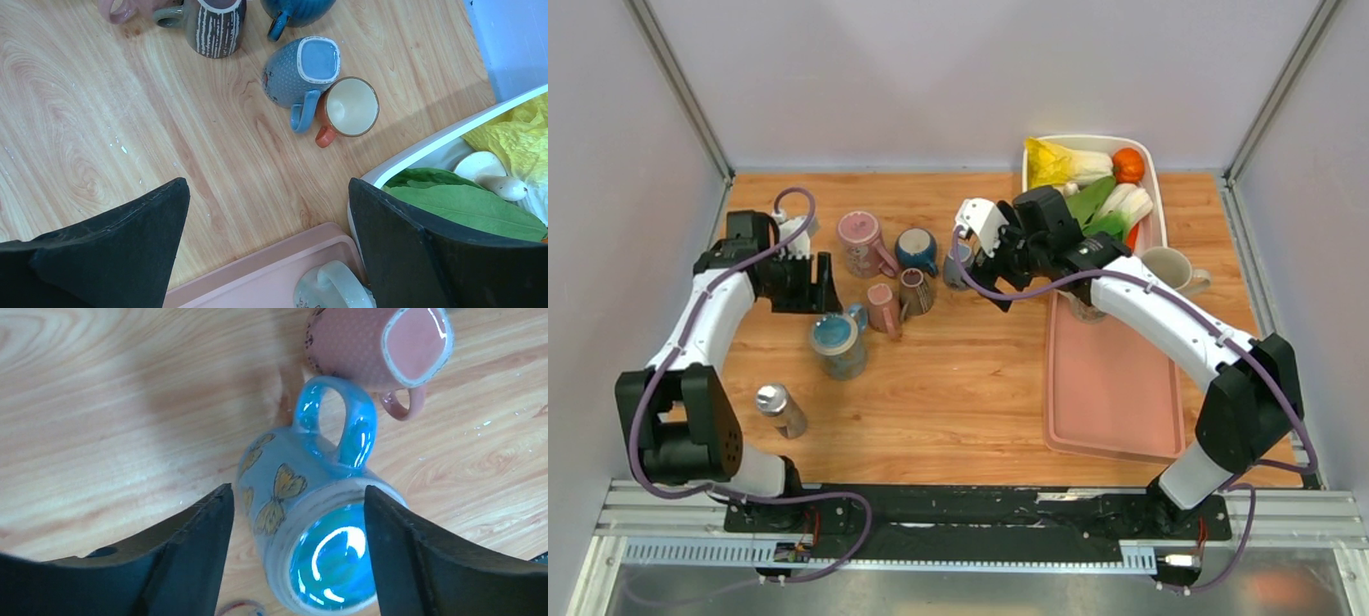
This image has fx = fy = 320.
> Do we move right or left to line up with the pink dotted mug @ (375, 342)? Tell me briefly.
For the pink dotted mug @ (375, 342), it's right.
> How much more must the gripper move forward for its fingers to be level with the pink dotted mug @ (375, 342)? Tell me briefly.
Looks like 0.072 m.
